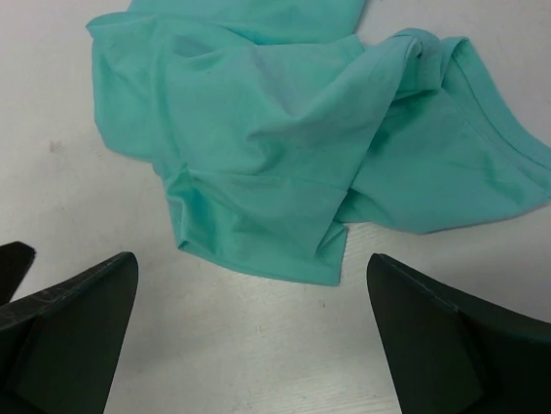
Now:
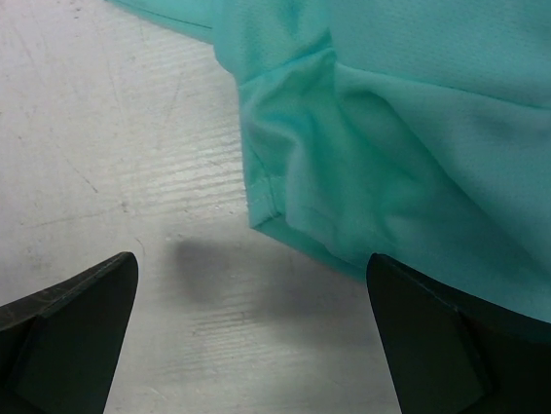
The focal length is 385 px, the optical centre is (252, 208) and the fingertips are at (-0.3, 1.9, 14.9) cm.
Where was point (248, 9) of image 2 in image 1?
[160, 148]
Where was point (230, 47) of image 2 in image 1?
[157, 164]
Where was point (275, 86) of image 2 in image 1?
[174, 180]
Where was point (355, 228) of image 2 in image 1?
[224, 241]
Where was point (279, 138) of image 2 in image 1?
[178, 202]
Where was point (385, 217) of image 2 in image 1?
[232, 233]
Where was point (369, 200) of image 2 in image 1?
[224, 226]
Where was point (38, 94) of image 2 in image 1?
[81, 196]
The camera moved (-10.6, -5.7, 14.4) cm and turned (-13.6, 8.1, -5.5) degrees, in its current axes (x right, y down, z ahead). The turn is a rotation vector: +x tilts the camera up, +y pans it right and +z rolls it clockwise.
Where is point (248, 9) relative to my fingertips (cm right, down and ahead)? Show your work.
Match in image 1: (160, 148)
Lens distortion: small
With the camera's turn undone = (160, 148) rotated by (13.6, -8.1, 5.5) degrees = (102, 31)
Parallax in x = 102 − 248 = -146 px
Pixels from centre = 102 − 252 = -150 px
Depth = (focal length × move right − pixels from centre × move ahead) ÷ parallax = (385 × (-10.6) − (-150) × 14.4) ÷ (-146) = (-4081 − (-2160)) ÷ (-146) = -1921 ÷ (-146) = 13.2 cm
Right of the camera = (x − centre x) × depth ÷ focal length = (248 − 252) × 13.2 ÷ 385 = -0.1 cm
Down from the camera = (y − centre y) × depth ÷ focal length = (9 − 208) × 13.2 ÷ 385 = -6.8 cm
Offset = (right, down, depth) − fingertips = (-0.1, -6.8, 13.2) − (-0.3, 1.9, 14.9) = (0.2, -8.7, -1.7) cm
Would the fingertips close on that exact spot? no
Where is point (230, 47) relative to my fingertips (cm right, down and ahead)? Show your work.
Match in image 1: (157, 164)
Lens distortion: small
With the camera's turn undone = (157, 164) rotated by (13.6, -8.1, 5.5) degrees = (98, 49)
Parallax in x = 98 − 230 = -132 px
Pixels from centre = 98 − 252 = -154 px
Depth = (focal length × move right − pixels from centre × move ahead) ÷ parallax = (385 × (-10.6) − (-154) × 14.4) ÷ (-132) = (-4081 − (-2217.6)) ÷ (-132) = -1863.4 ÷ (-132) = 14.1 cm
Right of the camera = (x − centre x) × depth ÷ focal length = (230 − 252) × 14.1 ÷ 385 = -0.8 cm
Down from the camera = (y − centre y) × depth ÷ focal length = (47 − 208) × 14.1 ÷ 385 = -5.9 cm
Offset = (right, down, depth) − fingertips = (-0.8, -5.9, 14.1) − (-0.3, 1.9, 14.9) = (-0.5, -7.8, -0.8) cm
Would the fingertips close on that exact spot? no
